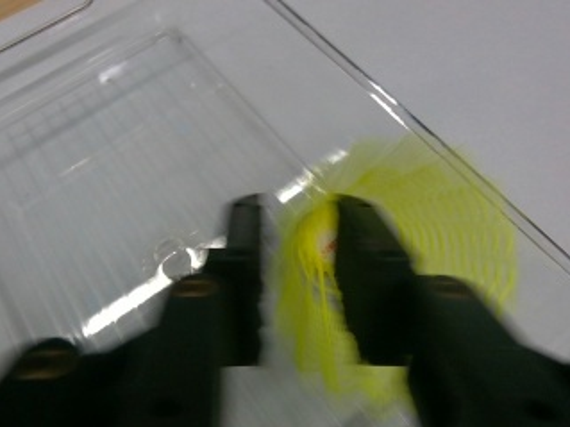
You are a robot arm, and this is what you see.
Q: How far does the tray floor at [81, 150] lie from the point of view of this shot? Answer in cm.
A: The tray floor at [81, 150] sits about 19.7 cm away.
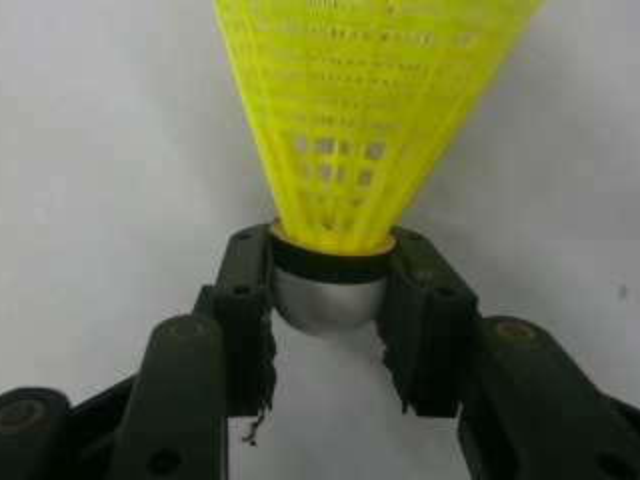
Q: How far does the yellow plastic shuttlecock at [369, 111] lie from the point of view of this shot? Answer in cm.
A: The yellow plastic shuttlecock at [369, 111] sits about 5.7 cm away.
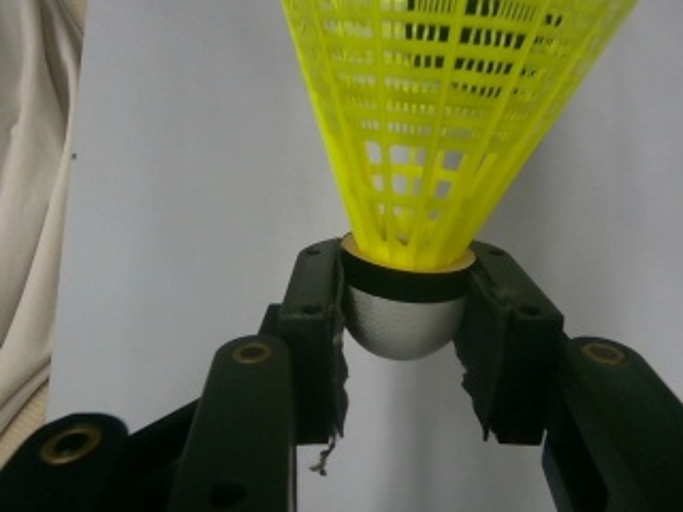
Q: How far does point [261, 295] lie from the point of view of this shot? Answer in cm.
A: Point [261, 295] sits about 20.0 cm away.
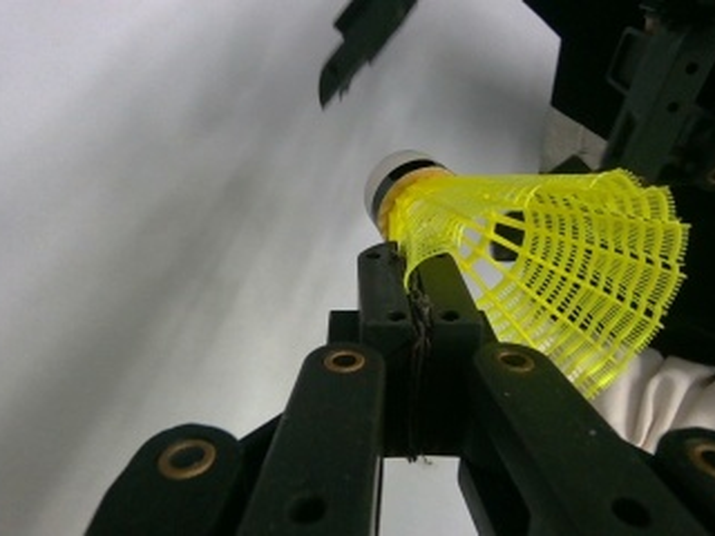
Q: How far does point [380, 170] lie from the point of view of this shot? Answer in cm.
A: Point [380, 170] sits about 13.3 cm away.
